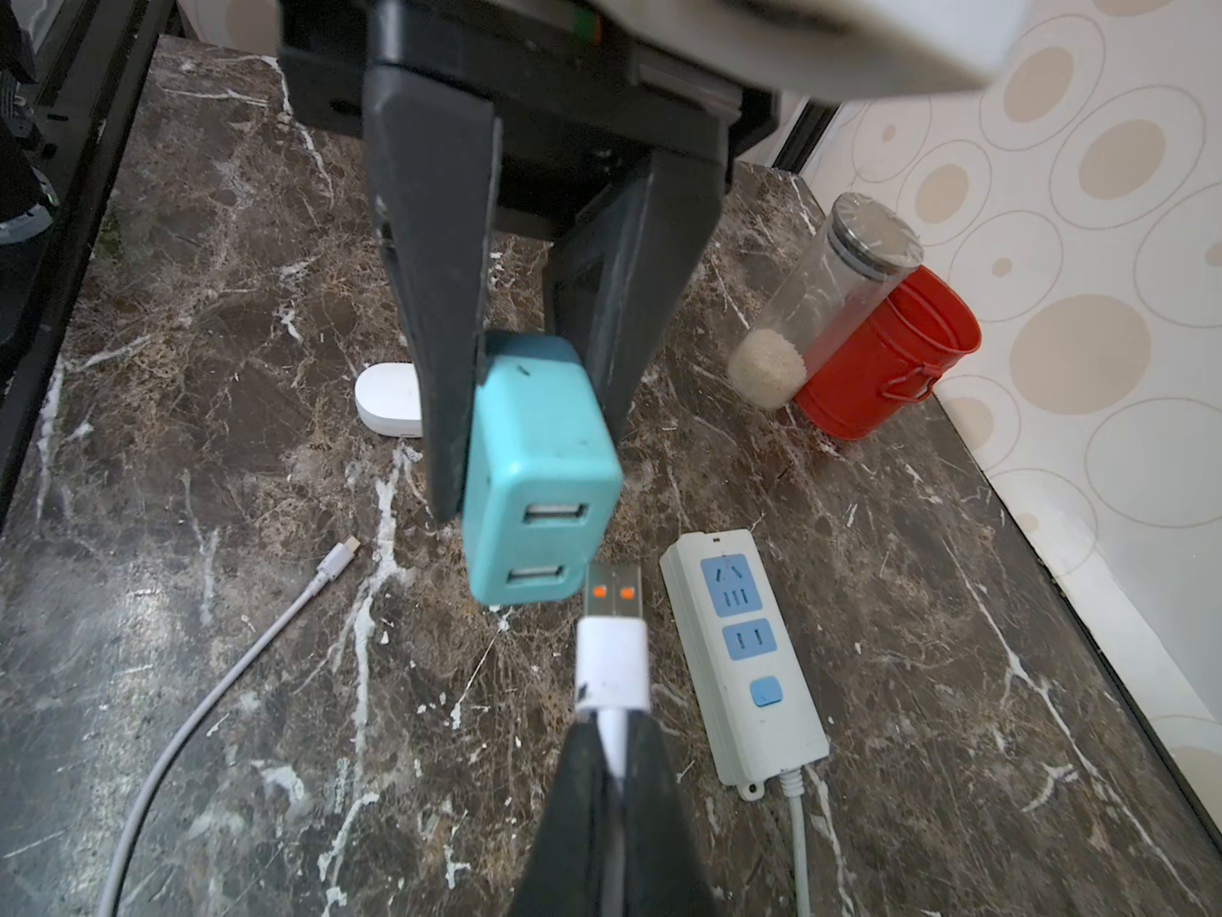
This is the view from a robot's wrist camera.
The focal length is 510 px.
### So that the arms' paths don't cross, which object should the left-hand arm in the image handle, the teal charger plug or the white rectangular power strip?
the teal charger plug

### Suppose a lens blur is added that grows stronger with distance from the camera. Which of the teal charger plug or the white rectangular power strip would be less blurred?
the teal charger plug

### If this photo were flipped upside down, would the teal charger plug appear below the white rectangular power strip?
yes

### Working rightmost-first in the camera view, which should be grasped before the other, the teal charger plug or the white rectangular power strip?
the white rectangular power strip

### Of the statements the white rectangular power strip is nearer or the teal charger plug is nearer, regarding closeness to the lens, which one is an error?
the white rectangular power strip is nearer

